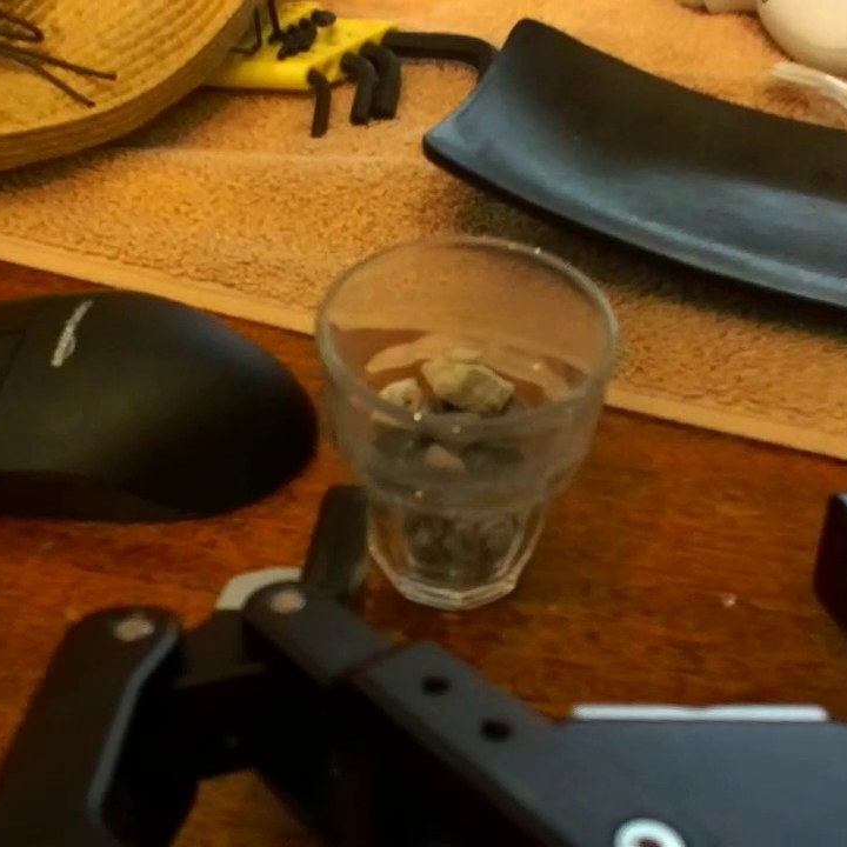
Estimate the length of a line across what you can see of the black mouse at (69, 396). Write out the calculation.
Physical size ≈ 5.1 cm
Edge pixels: (63, 519), (74, 294)
Size in the image = sqrt((74 - 63)^2 + (519 - 294)^2) = 225 px
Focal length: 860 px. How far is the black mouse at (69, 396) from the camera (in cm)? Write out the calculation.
Distance = focal length * physical size / size in the image = 860 * 5.1 / 225 = 19.5 cm
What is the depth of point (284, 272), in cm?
25.0
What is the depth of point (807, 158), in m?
0.282
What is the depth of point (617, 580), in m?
0.186
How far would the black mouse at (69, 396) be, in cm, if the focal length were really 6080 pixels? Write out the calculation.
Distance = focal length * physical size / size in the image = 6080 * 5.1 / 225 = 137.8 cm
